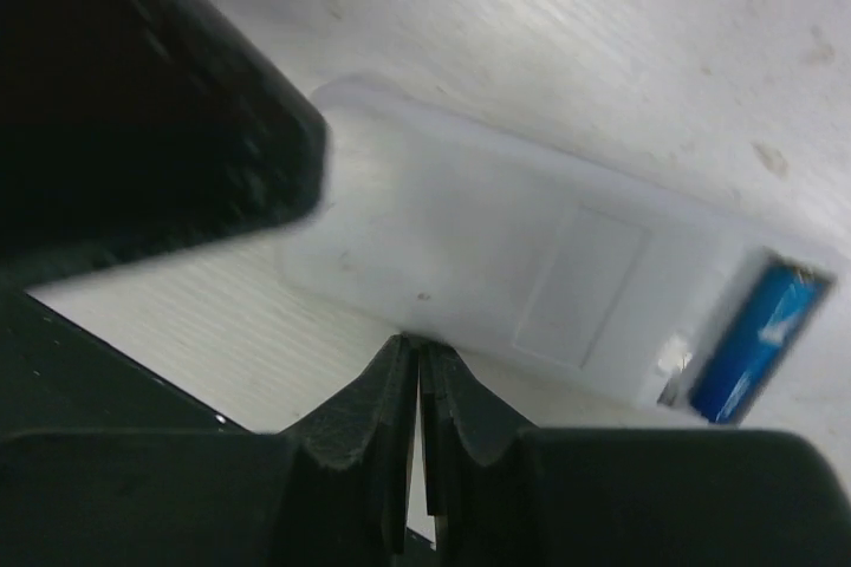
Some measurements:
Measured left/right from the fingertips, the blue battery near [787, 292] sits 0.090 m right.
